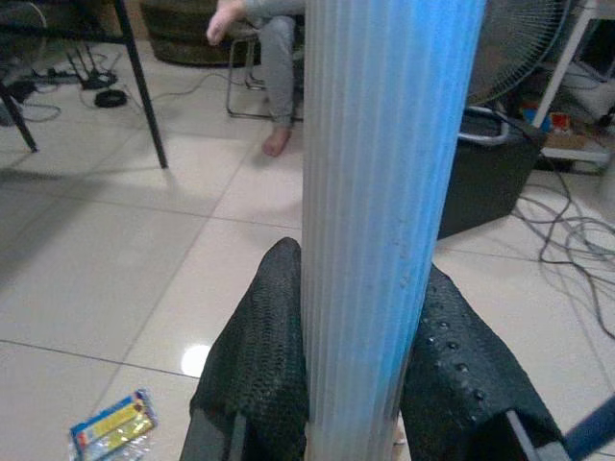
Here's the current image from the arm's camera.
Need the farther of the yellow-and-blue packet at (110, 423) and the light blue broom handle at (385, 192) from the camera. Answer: the yellow-and-blue packet
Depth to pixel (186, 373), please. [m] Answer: 0.866 m
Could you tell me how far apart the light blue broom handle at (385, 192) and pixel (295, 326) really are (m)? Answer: 0.029 m
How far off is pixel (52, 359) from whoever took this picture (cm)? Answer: 88.3 cm
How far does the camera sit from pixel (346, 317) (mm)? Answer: 61 mm
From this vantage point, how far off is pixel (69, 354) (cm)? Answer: 89.2 cm
